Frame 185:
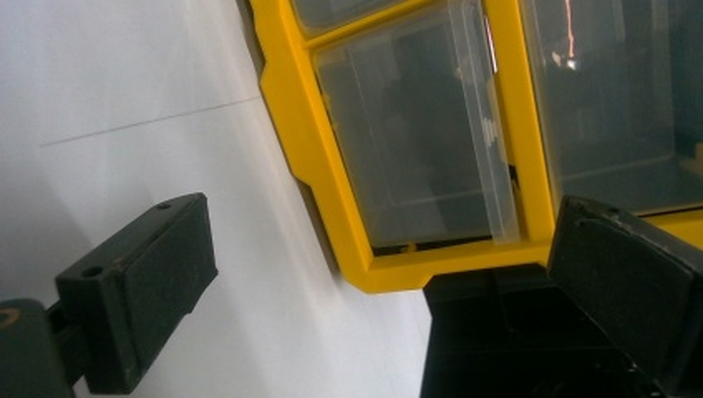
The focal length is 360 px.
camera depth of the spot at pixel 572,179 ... 16.5 cm.
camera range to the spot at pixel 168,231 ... 7.3 cm.
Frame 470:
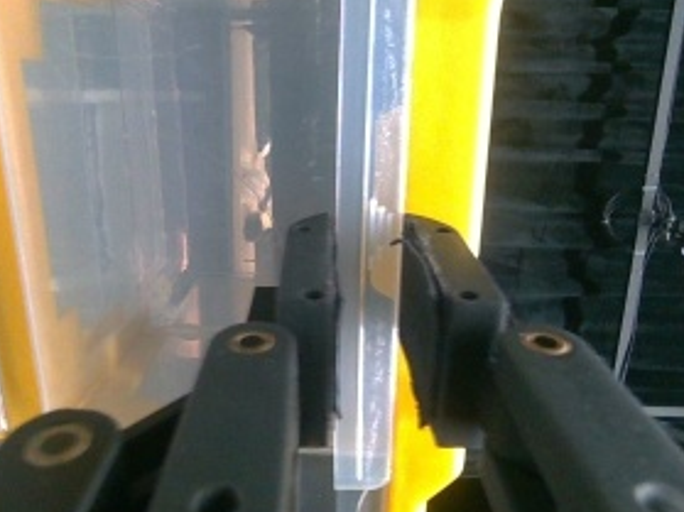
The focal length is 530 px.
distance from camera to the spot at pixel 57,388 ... 12.2 cm.
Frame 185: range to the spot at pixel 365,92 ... 17.7 cm.
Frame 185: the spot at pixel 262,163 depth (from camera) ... 17.1 cm.
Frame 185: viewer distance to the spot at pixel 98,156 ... 10.0 cm.
